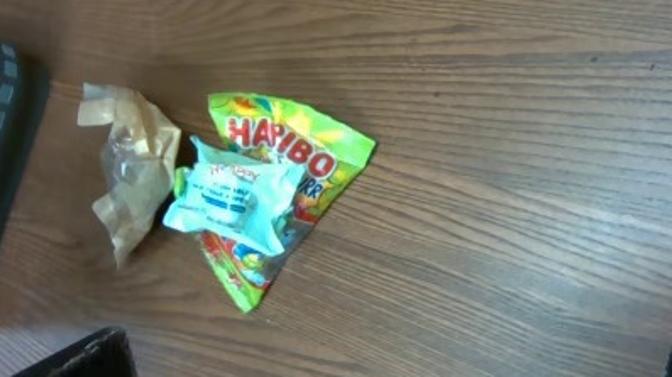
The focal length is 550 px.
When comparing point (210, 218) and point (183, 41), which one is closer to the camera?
point (210, 218)

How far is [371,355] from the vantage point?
441 millimetres

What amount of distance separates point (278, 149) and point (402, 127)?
0.339ft

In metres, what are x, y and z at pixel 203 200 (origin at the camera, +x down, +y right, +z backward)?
(0.008, -0.099, -0.434)

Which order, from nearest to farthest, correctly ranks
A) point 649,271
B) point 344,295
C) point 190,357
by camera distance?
point 649,271 → point 344,295 → point 190,357

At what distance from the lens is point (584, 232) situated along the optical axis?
14.49 inches

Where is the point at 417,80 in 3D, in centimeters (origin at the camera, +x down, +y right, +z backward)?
(-9.0, 6.8, -44.7)

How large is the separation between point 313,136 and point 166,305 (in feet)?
0.77

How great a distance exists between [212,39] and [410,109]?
9.45 inches

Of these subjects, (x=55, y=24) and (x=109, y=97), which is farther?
(x=55, y=24)

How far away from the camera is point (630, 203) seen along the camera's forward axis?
0.35 meters

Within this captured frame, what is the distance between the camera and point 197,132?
563mm

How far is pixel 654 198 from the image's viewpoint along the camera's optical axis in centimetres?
34.7

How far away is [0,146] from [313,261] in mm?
407

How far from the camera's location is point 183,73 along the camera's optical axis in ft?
1.92

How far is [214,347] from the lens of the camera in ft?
1.71

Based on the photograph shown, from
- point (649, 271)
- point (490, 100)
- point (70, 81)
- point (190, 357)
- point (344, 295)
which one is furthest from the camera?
point (70, 81)

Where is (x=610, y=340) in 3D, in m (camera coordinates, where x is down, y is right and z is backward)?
(0.102, 0.183, -0.353)

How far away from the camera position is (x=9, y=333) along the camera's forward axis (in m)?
0.67

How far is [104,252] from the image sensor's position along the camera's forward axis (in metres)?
0.61

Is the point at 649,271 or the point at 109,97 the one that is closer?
the point at 649,271

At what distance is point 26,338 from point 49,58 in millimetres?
331

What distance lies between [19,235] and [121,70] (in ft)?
0.77
